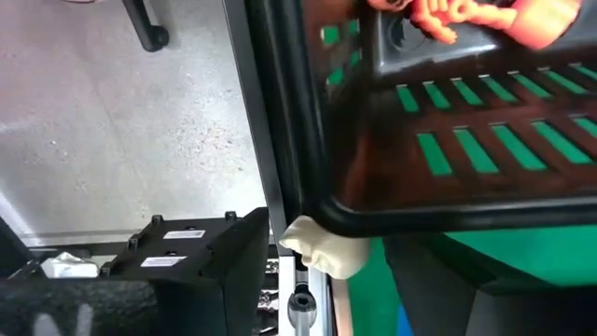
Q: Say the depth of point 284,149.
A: 0.100 meters
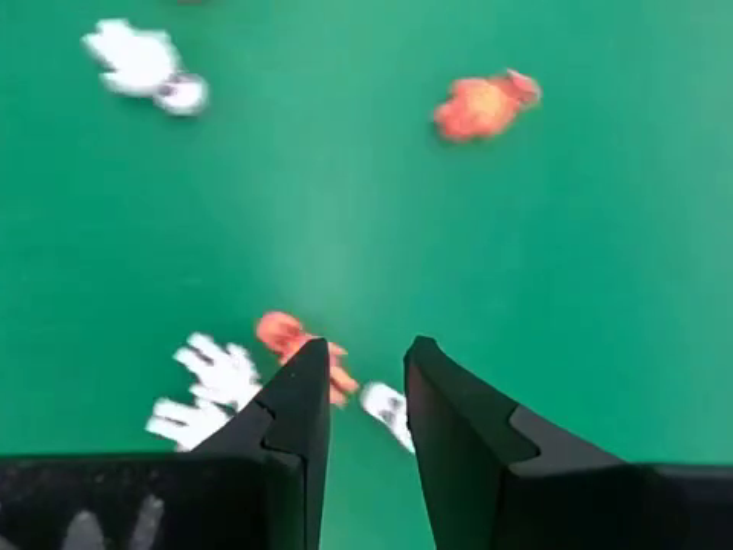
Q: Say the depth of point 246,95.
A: 0.190 meters
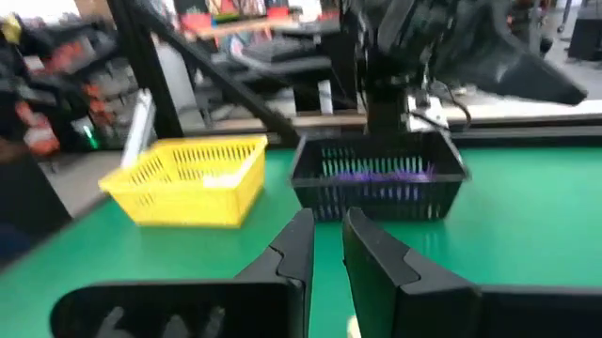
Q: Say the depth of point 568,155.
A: 0.368 meters
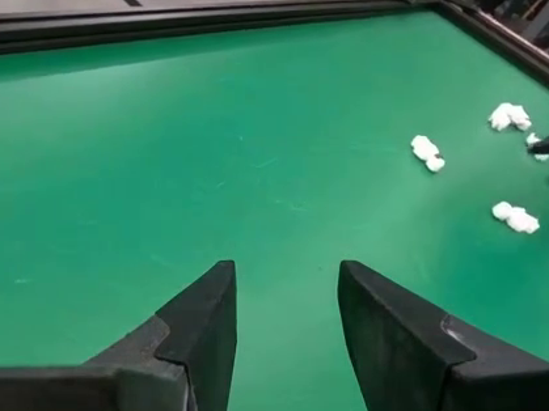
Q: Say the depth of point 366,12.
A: 0.551 meters
